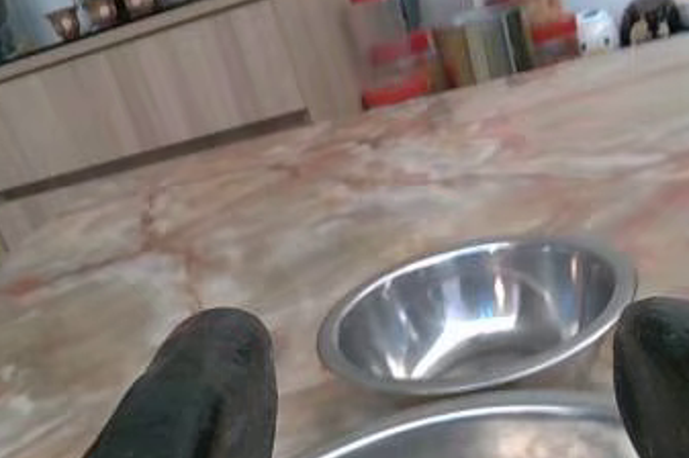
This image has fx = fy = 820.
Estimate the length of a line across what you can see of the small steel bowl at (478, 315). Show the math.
Real size ≈ 12.4 cm
Opposite edges: (320, 355), (634, 277)
Size in the image = √((634 − 320)² + (355 − 277)²) = 324 px
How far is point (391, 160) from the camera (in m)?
0.732
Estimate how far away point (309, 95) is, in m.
1.108
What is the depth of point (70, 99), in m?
1.167
